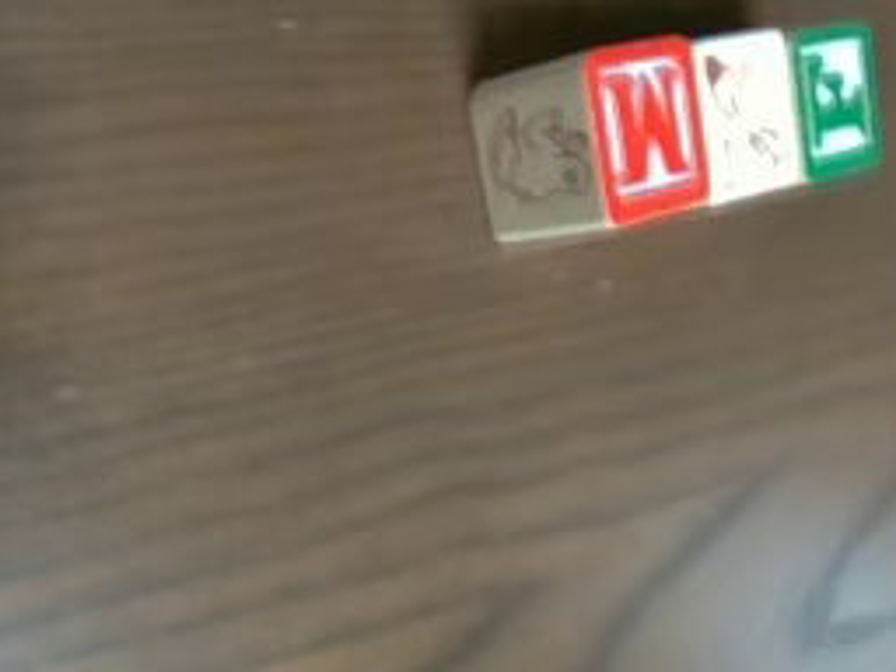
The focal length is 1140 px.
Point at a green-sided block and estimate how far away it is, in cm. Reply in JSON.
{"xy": [834, 57], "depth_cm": 23.4}
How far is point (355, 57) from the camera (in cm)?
20.2
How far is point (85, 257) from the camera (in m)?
0.176
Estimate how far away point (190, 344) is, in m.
0.188
